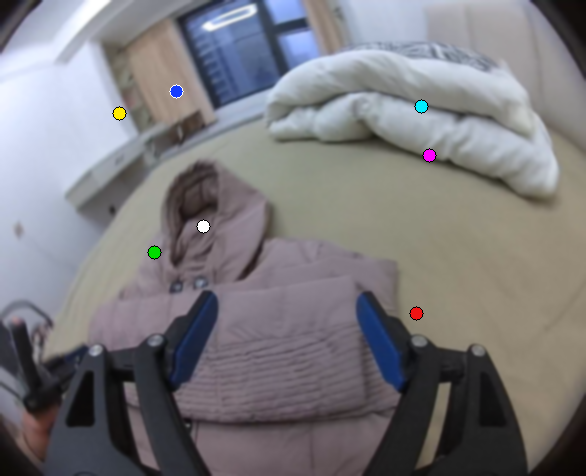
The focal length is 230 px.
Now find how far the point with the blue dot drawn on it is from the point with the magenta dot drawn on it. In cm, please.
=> 299.1 centimeters
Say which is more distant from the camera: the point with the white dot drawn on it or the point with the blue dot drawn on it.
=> The point with the blue dot drawn on it
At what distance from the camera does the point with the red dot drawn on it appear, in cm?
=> 23.0 centimeters
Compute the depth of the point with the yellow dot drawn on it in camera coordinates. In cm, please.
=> 174.2 centimeters
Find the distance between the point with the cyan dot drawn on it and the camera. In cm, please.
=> 41.1 centimeters
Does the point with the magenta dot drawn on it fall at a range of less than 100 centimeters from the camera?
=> Yes
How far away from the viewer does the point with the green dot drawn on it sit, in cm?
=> 42.3 centimeters
